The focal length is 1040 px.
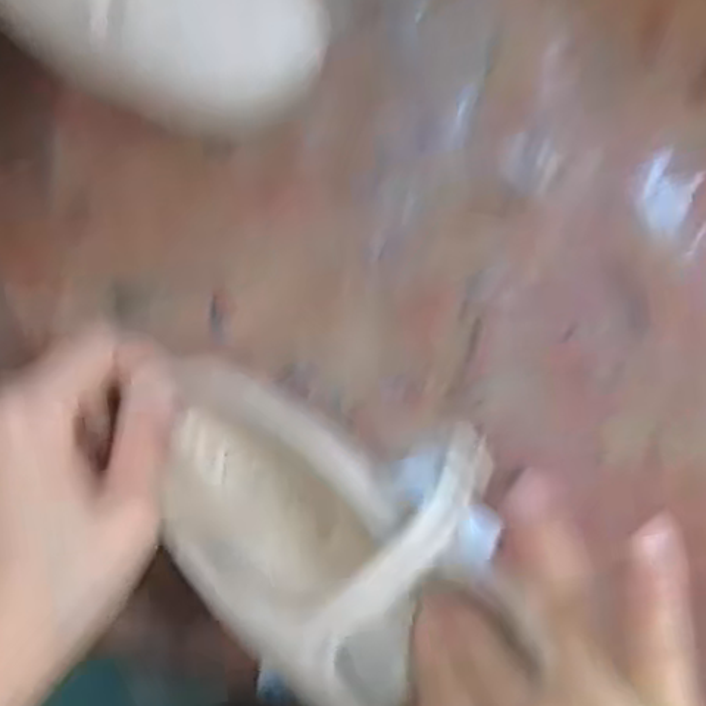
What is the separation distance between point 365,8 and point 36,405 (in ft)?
0.633

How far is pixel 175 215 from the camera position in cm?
40.2

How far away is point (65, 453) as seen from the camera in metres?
0.330

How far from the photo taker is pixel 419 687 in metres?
0.358

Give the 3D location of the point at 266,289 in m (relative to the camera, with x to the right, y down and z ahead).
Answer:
(-0.034, -0.023, 0.402)

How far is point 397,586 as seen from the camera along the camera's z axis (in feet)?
1.103

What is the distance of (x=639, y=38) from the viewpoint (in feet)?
1.347

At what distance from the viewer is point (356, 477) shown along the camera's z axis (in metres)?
0.349

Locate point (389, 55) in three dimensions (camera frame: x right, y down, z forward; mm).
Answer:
(10, -105, 413)

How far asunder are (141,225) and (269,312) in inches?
2.29

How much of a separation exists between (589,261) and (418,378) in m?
0.073

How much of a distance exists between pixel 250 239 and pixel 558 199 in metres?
0.111

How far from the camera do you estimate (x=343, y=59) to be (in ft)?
1.353

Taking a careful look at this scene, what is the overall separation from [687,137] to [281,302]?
15.3 cm

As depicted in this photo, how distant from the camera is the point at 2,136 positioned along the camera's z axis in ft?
1.311

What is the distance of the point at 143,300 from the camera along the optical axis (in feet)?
1.297

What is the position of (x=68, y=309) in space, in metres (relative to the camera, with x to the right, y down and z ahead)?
(-0.108, -0.016, 0.391)

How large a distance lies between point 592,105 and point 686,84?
32mm

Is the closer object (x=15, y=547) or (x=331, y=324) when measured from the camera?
(x=15, y=547)
